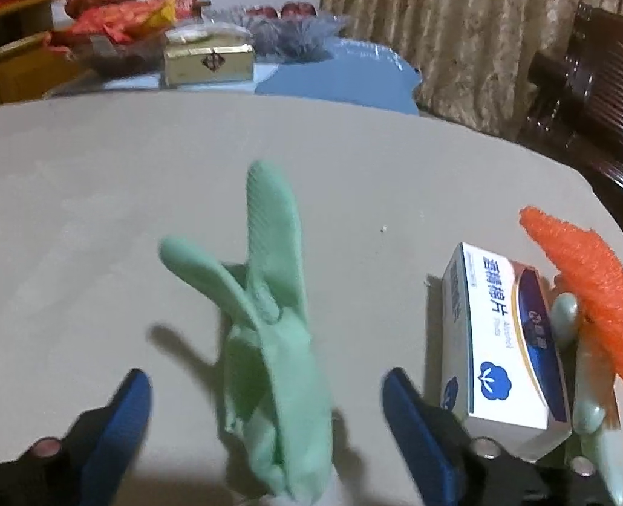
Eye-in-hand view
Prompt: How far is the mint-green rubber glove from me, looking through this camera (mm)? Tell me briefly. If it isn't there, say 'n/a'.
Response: Measured from the camera, the mint-green rubber glove is 101 millimetres away.

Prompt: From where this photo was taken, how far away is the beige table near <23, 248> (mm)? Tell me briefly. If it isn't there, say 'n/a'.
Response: Along the camera's viewing axis, the beige table near <23, 248> is 195 millimetres out.

